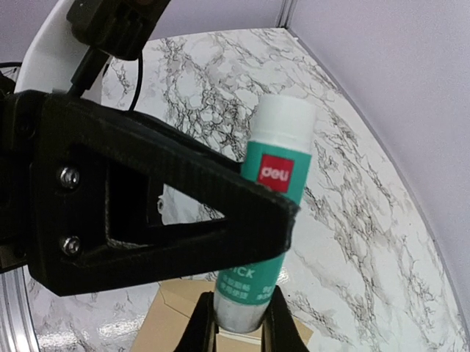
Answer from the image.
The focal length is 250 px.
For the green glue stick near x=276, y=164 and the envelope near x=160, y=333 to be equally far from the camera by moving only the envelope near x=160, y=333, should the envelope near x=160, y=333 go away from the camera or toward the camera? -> toward the camera
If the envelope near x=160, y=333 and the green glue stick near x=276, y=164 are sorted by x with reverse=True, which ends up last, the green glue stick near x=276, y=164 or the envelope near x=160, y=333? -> the envelope
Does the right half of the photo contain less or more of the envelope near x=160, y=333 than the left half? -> less
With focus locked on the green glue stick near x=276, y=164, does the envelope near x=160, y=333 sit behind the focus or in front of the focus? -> behind the focus
